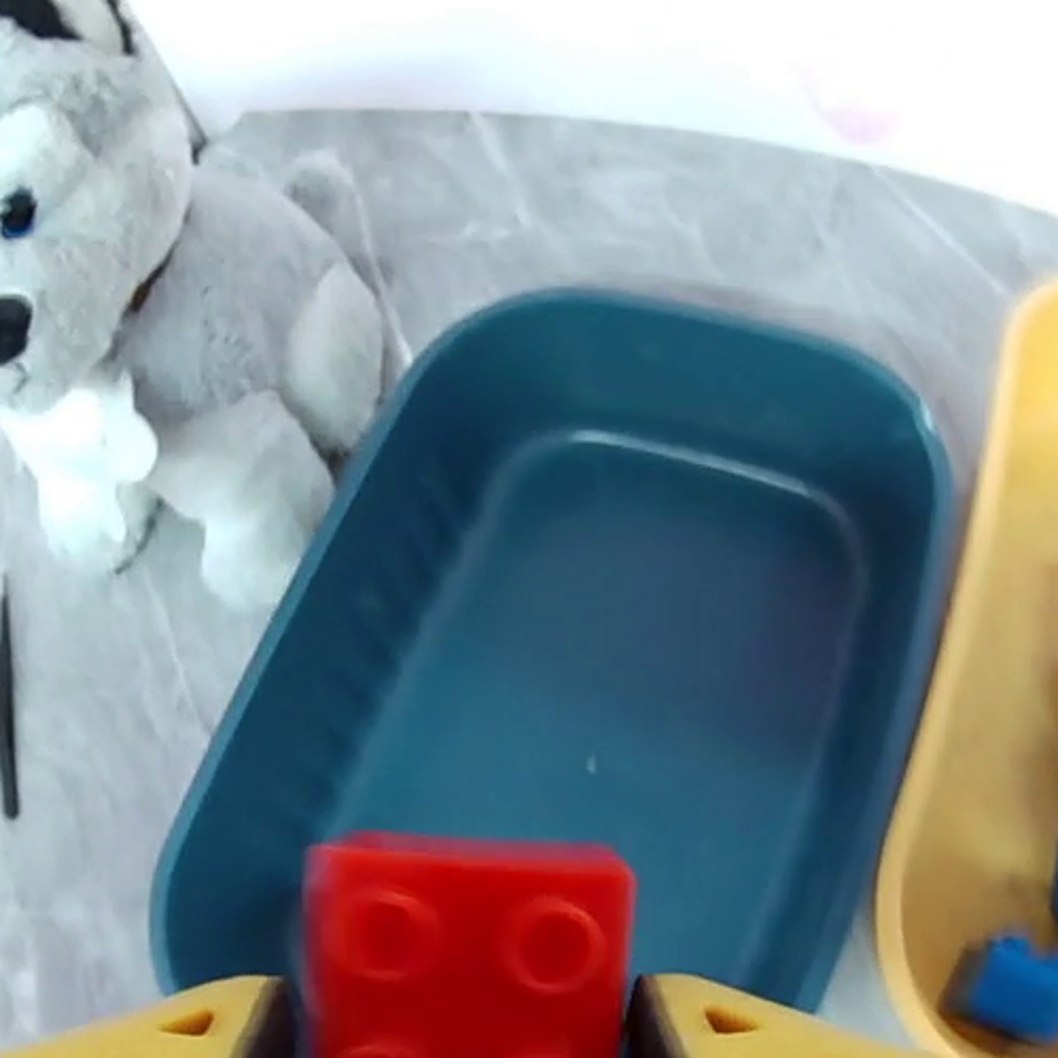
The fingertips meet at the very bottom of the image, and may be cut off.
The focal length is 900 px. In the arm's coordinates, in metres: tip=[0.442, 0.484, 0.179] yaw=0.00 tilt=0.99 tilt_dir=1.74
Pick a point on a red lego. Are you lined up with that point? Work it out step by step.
Red lego: at (467, 993)
Where the gripper would land if lowered straight down: (471, 1015)
Offset right in the image ≈ 0.002 m
Offset up in the image ≈ 0.002 m
Image right, in the arm's axes = (cos(yaw), sin(yaw)) = (cos(0.00), sin(0.00)) = (1.000, 0.000)
Image up, in the arm's axes = (-sin(yaw), cos(yaw)) = (0.000, 1.000)
Move = offset right * image right + offset up * image up = 0.002 * (1.000, 0.000) + 0.002 * (0.000, 1.000) = (0.002, 0.002) m
New position = tip + move = (0.442, 0.484) + (0.002, 0.002) = (0.444, 0.486) m
Length of the move = sqrt(0.002^2 + 0.002^2) = 0.003 m
Lined up (within 0.02 m)? 0.003 < 0.02, so yes
